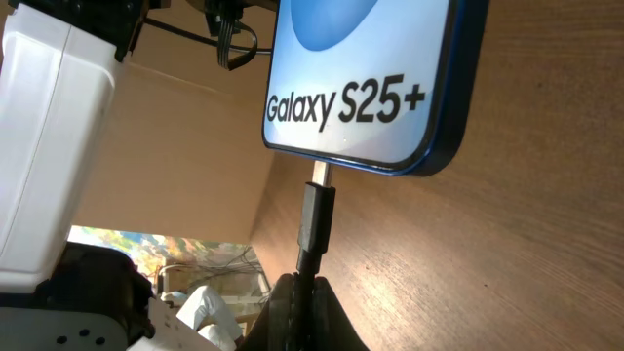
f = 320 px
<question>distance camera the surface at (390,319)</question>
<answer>41.6 centimetres</answer>
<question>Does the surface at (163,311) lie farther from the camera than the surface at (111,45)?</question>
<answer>yes</answer>
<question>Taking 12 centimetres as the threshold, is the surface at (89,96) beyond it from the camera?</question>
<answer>yes</answer>
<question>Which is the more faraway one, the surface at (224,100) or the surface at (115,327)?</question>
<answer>the surface at (224,100)</answer>
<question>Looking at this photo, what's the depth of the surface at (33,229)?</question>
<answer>20.8 centimetres</answer>
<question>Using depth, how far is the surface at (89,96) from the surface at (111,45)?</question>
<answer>3.5 centimetres</answer>
